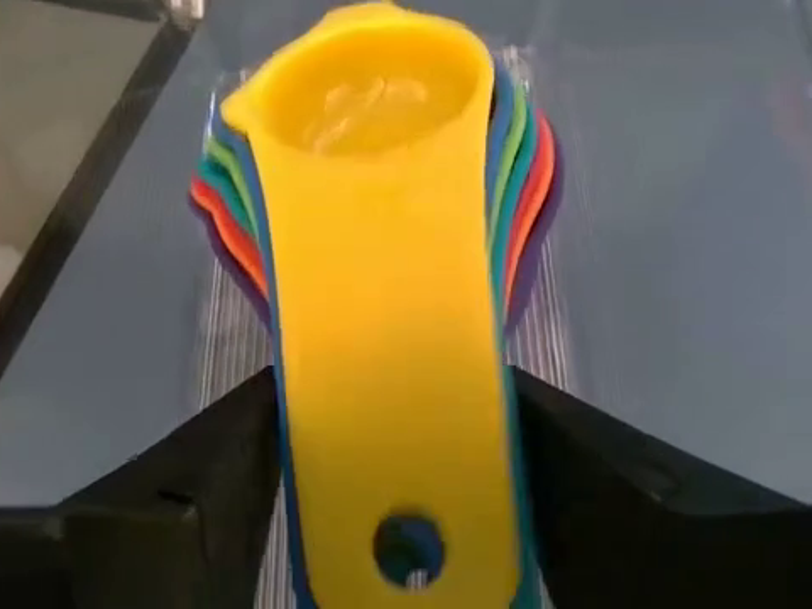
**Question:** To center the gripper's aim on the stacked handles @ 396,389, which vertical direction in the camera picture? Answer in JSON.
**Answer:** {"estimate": "up"}

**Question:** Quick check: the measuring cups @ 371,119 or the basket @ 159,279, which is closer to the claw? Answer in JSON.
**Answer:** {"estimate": "measuring cups"}

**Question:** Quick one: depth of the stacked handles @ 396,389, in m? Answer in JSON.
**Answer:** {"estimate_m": 0.084}

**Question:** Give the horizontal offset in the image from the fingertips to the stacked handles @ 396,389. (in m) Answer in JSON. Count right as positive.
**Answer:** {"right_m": -0.003}

